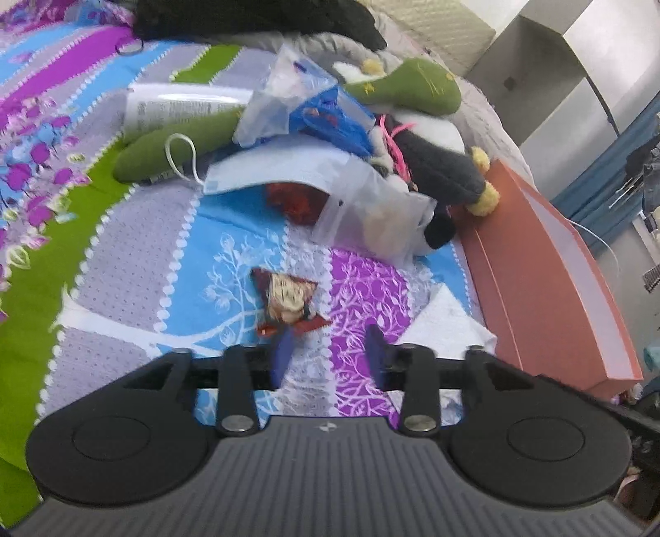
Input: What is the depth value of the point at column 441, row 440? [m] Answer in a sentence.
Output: The point at column 441, row 440 sits 0.056 m from the camera.
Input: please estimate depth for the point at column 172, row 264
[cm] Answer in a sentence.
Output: The distance from the camera to the point at column 172, row 264 is 18.9 cm.
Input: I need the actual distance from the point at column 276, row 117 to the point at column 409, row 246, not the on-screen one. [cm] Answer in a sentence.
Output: The distance of the point at column 276, row 117 from the point at column 409, row 246 is about 18.0 cm.
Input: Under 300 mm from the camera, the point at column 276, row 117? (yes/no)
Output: yes
